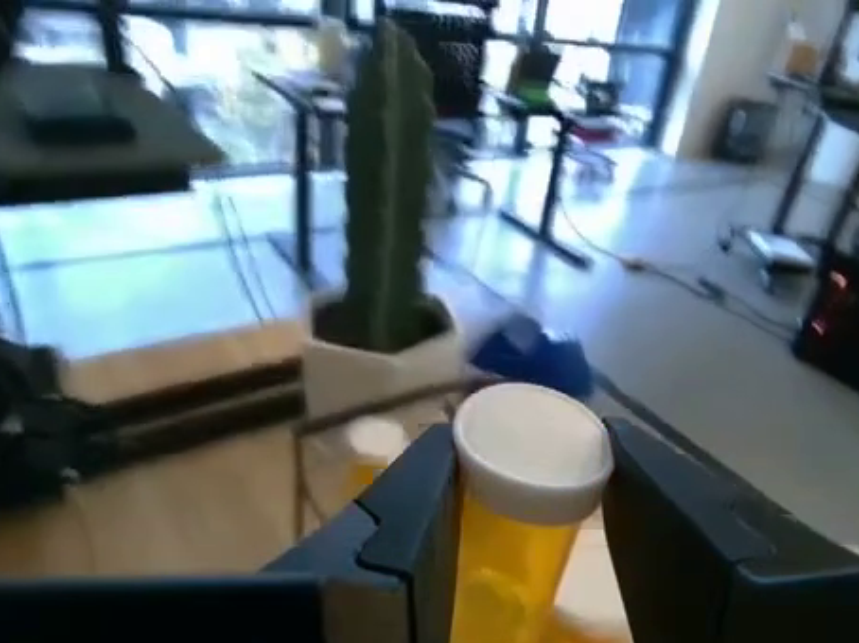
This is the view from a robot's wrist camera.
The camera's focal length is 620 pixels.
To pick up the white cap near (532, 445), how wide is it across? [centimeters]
2.3 centimeters.

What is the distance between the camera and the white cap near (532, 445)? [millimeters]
93 millimeters.

